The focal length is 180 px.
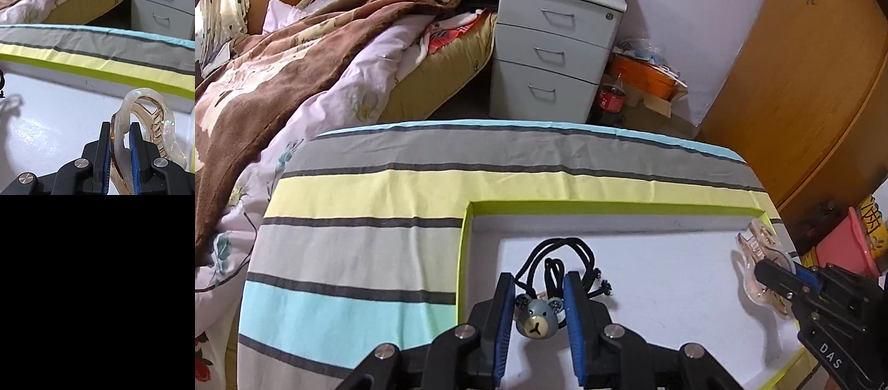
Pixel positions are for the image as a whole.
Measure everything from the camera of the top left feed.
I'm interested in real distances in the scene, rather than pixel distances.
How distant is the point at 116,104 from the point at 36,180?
13.4 cm

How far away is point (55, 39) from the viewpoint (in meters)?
0.28

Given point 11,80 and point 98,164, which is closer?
point 98,164

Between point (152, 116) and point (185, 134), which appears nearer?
point (152, 116)

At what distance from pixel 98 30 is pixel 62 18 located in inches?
19.81

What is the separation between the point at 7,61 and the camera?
229mm

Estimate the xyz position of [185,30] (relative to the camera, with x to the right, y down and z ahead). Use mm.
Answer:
(447, -338, 796)

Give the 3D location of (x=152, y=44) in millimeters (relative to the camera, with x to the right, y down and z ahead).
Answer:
(79, -77, 246)

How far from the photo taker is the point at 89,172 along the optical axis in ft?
0.24

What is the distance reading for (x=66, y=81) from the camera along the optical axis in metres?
0.21

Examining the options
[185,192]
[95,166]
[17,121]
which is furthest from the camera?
[17,121]

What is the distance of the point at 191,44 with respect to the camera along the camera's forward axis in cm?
23.8

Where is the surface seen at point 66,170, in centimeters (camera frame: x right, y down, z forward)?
(-1.4, 3.1, 7.1)

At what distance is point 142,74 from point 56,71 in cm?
10.3

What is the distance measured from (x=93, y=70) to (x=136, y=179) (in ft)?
0.43

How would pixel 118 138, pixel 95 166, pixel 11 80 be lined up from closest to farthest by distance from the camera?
pixel 95 166 < pixel 118 138 < pixel 11 80

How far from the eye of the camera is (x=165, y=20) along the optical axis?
0.84 m

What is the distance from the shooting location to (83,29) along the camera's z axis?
0.29m

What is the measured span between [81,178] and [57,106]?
0.443 ft

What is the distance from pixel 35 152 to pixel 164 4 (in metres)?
0.89

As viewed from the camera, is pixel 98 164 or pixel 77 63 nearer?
pixel 98 164

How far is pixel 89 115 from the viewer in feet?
0.61

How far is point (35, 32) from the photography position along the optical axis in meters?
0.30
